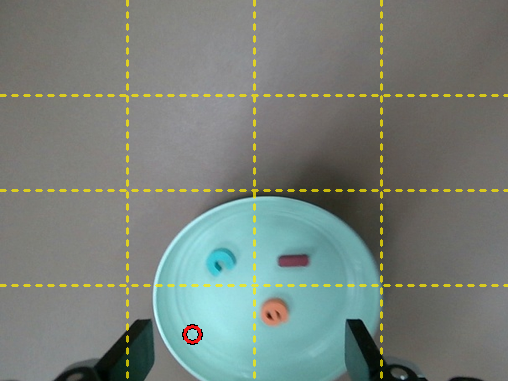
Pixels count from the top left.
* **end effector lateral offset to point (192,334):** Left: 6 cm
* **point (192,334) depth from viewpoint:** 30 cm
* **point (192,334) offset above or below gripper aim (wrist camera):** Down: 7 cm
